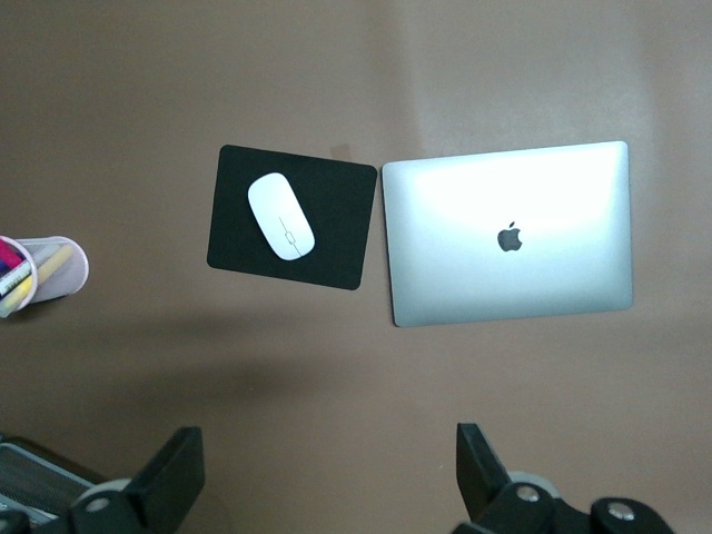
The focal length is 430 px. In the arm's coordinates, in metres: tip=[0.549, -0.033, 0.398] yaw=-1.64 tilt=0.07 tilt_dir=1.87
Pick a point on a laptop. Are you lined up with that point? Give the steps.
Laptop: at (517, 234)
Going straight down, the gripper lands at: (372, 284)
Error right in the picture ≈ 0.184 m
Error up in the picture ≈ 0.061 m
Picture right, in the arm's axes = (cos(yaw), sin(yaw)) = (cos(-1.64), sin(-1.64)) = (-0.069, -0.998)
Picture up, in the arm's axes = (-sin(yaw), cos(yaw)) = (0.998, -0.069)
Move = error right * picture right + error up * picture up = 0.184 * (-0.069, -0.998) + 0.061 * (0.998, -0.069) = (0.048, -0.188) m
Target = tip + move = (0.549, -0.033) + (0.048, -0.188) = (0.597, -0.221) m
Distance to move = sqrt(0.048^2 + (-0.188)^2) = 0.194 m
Lined up (within 0.02 m)? 0.194 >= 0.02, so no
